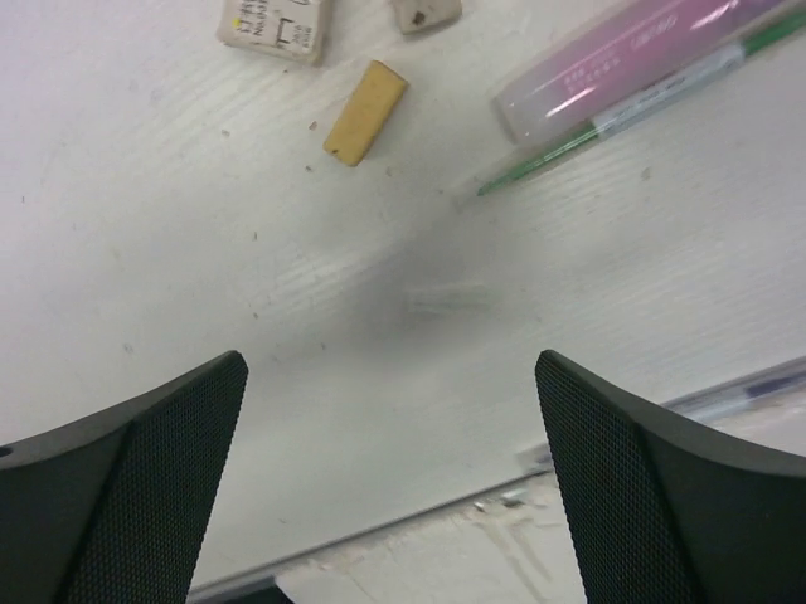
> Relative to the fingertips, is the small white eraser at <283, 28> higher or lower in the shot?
higher
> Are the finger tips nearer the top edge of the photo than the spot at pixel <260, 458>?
yes
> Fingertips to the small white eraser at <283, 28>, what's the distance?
about 0.116 m
